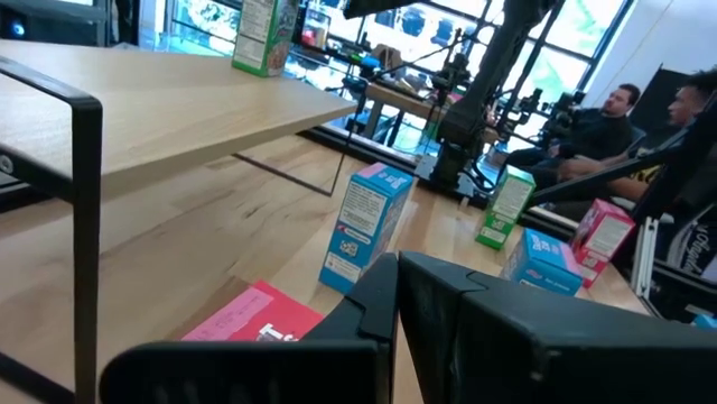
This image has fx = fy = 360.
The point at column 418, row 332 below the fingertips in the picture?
Yes.
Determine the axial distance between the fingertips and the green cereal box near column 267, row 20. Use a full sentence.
Projected onto the approach axis, the distance from the fingertips to the green cereal box near column 267, row 20 comes to 0.370 m.
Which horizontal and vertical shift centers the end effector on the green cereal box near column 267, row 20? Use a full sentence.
In the wrist camera view, aligning the jaws with the green cereal box near column 267, row 20 takes a move of 0.122 m left and 0.114 m up.
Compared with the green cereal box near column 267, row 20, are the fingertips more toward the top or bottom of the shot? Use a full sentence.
The fingertips are closer to the bottom edge than the green cereal box near column 267, row 20.
